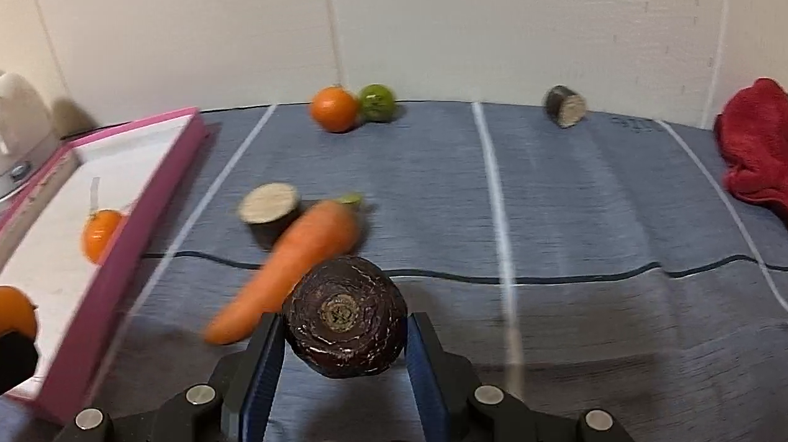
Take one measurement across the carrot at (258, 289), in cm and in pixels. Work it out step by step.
Actual span ≈ 9.9 cm
Endpoints: (204, 336), (353, 209)
Span in pixels = sqrt((353 - 204)^2 + (336 - 209)^2) = 196 px
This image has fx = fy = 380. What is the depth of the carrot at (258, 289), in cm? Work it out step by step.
Distance from the camera = focal length * actual span / span in pixels = 380 * 9.9 / 196 = 19.2 cm
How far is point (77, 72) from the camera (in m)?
0.385
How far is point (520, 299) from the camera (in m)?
0.168
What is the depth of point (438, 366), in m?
0.090
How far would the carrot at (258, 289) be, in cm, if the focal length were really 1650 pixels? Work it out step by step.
Distance from the camera = focal length * actual span / span in pixels = 1650 * 9.9 / 196 = 83.3 cm
